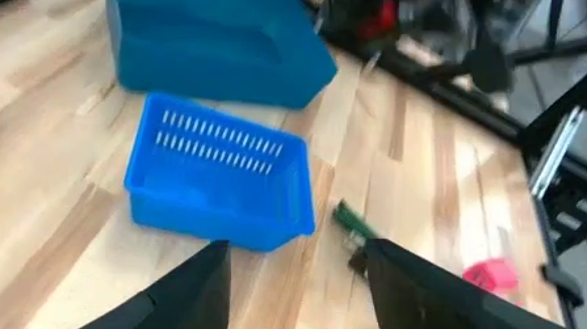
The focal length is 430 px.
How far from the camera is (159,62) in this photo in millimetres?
417

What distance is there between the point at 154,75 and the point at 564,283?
55.1cm

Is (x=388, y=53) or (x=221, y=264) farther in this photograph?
(x=388, y=53)

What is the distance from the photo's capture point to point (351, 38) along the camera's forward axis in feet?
2.35

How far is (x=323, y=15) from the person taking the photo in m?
0.71

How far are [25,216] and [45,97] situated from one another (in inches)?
5.23

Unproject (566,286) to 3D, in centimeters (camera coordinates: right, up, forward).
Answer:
(34.2, -15.4, 54.6)

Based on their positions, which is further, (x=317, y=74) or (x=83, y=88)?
(x=317, y=74)

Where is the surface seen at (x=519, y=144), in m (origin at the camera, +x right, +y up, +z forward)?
(0.396, 0.034, 0.775)

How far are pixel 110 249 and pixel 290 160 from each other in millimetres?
184

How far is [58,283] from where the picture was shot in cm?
28.1

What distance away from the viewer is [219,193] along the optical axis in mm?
400

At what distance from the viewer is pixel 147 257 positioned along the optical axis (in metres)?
0.33

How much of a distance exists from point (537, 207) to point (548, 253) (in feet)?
0.32

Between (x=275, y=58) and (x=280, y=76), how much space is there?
0.14 metres

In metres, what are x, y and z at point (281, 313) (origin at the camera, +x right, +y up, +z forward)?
(-0.010, -0.124, 0.347)

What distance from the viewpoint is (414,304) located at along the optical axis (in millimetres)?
82

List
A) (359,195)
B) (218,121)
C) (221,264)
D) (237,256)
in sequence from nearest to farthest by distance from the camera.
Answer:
(221,264)
(237,256)
(218,121)
(359,195)

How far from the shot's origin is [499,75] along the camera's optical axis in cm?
32.0

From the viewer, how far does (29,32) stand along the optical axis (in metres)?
0.43

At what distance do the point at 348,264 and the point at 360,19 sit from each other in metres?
0.44

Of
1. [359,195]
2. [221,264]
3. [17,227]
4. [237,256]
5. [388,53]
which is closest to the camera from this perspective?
[221,264]
